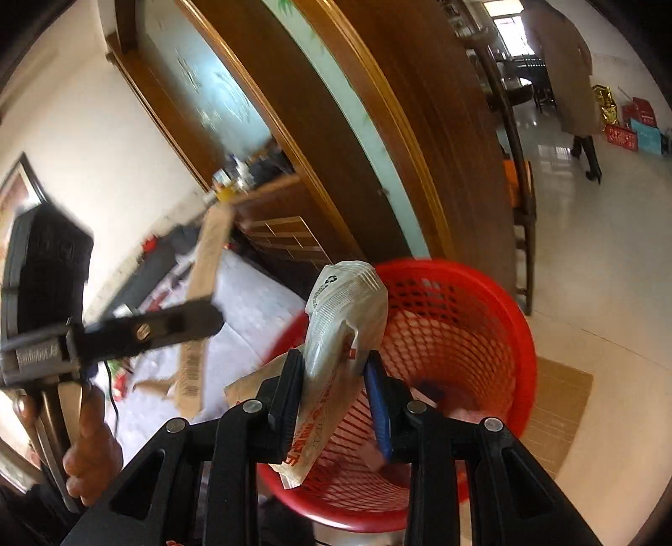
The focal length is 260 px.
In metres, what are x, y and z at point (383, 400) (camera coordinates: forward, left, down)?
(0.084, -0.018, 0.038)

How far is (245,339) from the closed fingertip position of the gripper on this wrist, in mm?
229

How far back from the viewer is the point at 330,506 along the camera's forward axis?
112mm

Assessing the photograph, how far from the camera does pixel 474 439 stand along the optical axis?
63mm

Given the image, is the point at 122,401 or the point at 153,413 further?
the point at 122,401

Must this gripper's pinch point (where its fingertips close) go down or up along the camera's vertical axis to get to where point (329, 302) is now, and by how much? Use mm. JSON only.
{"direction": "up", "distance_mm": 32}

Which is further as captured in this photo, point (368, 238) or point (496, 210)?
point (368, 238)

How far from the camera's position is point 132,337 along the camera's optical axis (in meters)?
0.08

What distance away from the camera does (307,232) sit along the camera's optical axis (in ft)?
2.19

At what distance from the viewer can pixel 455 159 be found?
0.29m

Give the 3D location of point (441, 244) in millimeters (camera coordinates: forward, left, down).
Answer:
(335, -155, -65)

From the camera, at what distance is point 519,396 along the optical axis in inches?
4.00

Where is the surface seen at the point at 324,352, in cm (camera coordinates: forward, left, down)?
(10.3, 0.3, 2.5)

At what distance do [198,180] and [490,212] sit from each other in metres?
1.60

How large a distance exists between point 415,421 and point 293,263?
0.87 meters

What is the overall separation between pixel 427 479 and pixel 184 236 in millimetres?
1947

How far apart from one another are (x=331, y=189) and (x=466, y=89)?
32.6cm

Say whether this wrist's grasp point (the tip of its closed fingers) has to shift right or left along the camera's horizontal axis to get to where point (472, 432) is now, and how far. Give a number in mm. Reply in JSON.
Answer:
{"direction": "right", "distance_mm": 45}

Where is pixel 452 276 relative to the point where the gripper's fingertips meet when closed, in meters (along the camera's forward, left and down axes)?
(0.060, -0.095, -0.048)

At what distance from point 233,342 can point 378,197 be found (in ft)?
1.43

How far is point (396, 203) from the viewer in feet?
1.84

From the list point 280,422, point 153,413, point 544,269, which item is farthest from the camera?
point 544,269

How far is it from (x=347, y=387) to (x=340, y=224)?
462 millimetres

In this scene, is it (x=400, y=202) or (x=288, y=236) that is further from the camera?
(x=288, y=236)

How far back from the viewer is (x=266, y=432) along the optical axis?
0.07 m

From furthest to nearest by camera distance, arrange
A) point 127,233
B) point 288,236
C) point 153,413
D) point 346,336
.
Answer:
1. point 127,233
2. point 288,236
3. point 153,413
4. point 346,336

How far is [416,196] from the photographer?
0.30m
